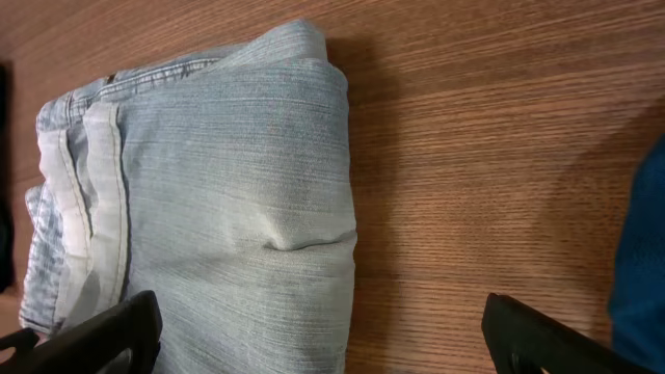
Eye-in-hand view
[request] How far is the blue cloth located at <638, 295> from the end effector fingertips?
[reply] I'd put it at 12.7 cm.
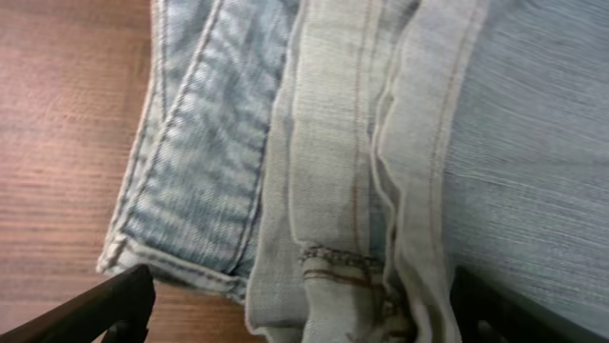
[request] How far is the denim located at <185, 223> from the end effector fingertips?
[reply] I'd put it at 5.3 cm.
